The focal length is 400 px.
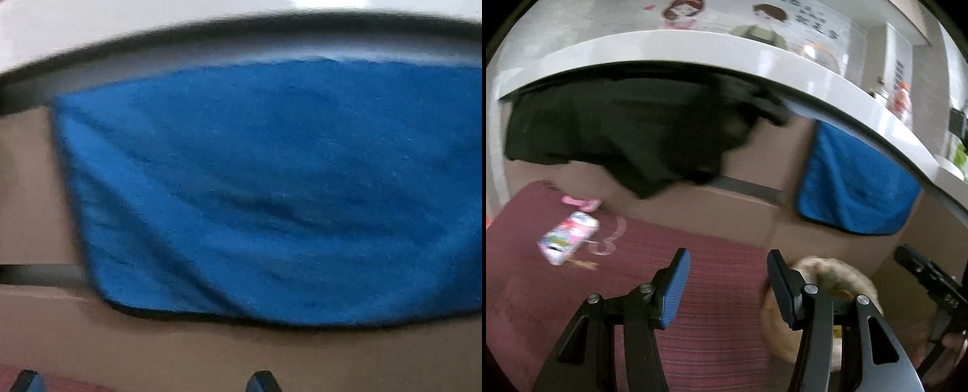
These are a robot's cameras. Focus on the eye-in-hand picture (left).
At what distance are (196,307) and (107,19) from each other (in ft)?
0.642

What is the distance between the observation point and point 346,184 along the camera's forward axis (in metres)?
0.229

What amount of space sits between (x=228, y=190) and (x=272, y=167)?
0.030 meters

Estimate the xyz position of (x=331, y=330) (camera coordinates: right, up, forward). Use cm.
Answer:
(6.5, -8.8, 26.3)

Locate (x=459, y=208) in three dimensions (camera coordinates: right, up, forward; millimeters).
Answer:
(135, -1, 222)

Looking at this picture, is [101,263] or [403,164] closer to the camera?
[403,164]

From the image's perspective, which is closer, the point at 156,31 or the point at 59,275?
the point at 156,31

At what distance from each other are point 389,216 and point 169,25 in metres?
0.165

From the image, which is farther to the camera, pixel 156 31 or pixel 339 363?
pixel 339 363

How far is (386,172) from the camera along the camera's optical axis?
0.224 metres

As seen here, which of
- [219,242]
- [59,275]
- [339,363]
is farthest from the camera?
[59,275]

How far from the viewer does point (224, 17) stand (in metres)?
0.207

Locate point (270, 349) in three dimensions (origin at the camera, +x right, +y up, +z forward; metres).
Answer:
(0.024, -0.110, 0.279)

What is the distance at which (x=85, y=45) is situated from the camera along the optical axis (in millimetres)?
221

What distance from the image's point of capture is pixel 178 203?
0.812 feet

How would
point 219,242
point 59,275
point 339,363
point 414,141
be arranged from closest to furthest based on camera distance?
point 414,141 → point 219,242 → point 339,363 → point 59,275

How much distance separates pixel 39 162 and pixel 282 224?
0.179 metres

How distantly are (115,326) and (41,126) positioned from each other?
16.8cm

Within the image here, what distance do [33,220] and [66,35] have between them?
0.148m

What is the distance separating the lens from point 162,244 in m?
0.253

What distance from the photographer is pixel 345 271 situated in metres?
0.242

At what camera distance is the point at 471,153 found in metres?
0.213

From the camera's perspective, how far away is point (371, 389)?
10.85 inches
